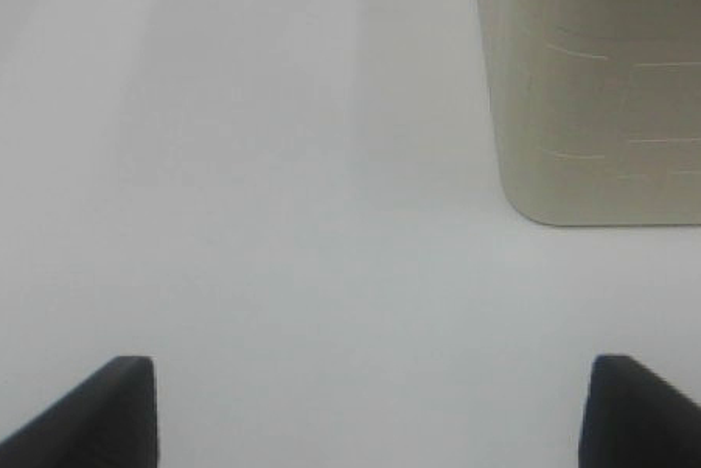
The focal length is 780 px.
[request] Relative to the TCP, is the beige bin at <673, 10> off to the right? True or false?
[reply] True
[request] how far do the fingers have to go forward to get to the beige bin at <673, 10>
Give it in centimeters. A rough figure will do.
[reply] 19 centimeters
